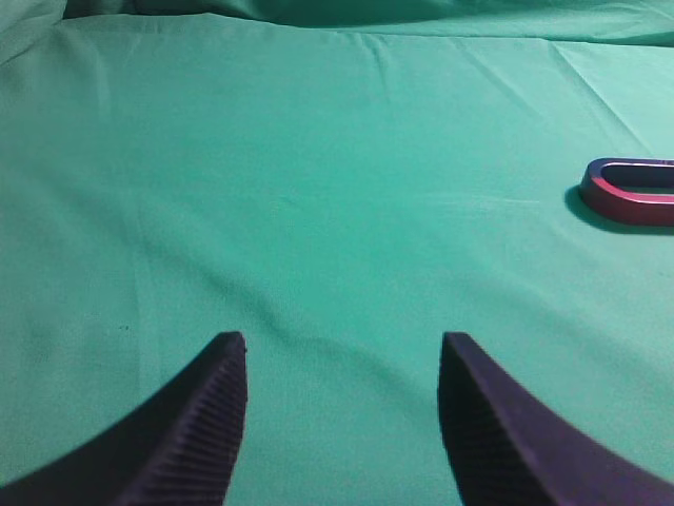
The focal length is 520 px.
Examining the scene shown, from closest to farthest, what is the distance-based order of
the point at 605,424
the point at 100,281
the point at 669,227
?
1. the point at 605,424
2. the point at 100,281
3. the point at 669,227

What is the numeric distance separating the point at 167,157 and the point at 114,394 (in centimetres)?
18.9

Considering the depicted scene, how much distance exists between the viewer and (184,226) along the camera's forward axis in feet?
1.008

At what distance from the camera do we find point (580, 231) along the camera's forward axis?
1.057 ft

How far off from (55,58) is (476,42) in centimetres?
41.6

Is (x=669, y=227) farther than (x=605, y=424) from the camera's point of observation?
Yes

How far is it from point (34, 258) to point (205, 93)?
218 millimetres

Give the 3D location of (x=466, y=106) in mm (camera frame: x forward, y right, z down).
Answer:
(446, 111, -110)

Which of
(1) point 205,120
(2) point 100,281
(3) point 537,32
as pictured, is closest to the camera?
(2) point 100,281

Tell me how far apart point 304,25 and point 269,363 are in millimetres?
470

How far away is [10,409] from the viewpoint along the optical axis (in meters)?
0.212

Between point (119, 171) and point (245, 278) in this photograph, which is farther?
point (119, 171)

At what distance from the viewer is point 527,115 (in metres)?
0.440

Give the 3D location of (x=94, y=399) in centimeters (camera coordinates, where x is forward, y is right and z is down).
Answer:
(21.8, -10.1, 6.8)

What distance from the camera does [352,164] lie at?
0.369m

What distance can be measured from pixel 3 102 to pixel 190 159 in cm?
17.1

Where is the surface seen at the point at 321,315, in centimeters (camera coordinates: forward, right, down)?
(25.9, -0.8, 4.0)

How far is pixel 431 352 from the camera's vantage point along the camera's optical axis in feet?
0.806

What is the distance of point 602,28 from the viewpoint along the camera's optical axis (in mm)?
596

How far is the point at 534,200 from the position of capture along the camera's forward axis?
0.346 meters

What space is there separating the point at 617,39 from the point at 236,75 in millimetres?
434

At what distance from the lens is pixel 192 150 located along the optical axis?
37.2cm
